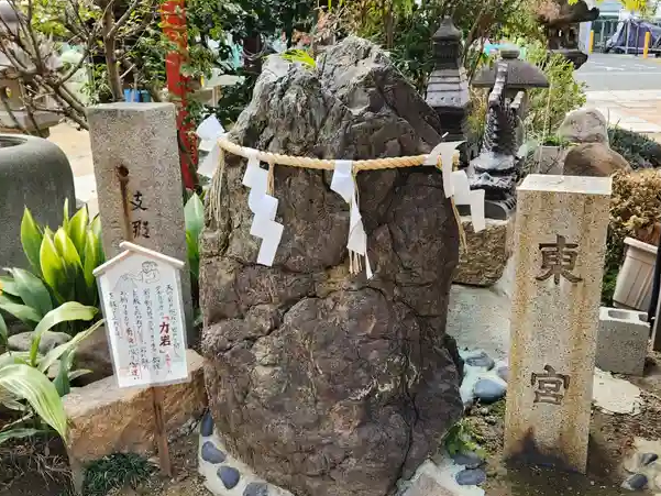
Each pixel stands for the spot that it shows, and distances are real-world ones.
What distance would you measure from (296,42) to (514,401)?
16.0ft

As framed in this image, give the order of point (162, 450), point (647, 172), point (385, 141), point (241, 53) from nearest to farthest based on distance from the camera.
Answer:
point (385, 141) → point (162, 450) → point (647, 172) → point (241, 53)

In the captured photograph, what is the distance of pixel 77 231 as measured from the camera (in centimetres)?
400

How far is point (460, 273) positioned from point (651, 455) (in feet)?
5.83

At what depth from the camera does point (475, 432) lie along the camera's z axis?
3.18 meters

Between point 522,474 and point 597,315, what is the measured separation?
820mm

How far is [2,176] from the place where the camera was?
4111 millimetres

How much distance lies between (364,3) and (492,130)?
1.89m

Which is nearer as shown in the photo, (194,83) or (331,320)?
(331,320)

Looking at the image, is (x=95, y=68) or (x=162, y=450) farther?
(x=95, y=68)

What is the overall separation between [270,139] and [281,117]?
11cm

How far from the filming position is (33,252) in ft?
12.7

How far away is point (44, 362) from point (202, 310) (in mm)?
802

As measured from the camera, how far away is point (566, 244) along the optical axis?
8.64 ft

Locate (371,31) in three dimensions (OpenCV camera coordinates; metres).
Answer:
(0.40, -2.14, 6.42)

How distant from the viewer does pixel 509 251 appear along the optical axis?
14.9ft

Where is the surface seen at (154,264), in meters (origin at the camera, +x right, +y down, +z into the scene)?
(-0.71, 0.07, 2.64)

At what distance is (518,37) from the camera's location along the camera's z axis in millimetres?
10097

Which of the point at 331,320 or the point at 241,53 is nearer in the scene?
the point at 331,320

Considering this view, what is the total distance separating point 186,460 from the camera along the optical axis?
3210 mm

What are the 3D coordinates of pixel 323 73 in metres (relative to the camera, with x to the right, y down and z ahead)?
(-0.03, -0.75, 2.78)

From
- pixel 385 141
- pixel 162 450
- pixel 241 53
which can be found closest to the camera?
pixel 385 141

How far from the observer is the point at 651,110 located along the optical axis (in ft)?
47.8
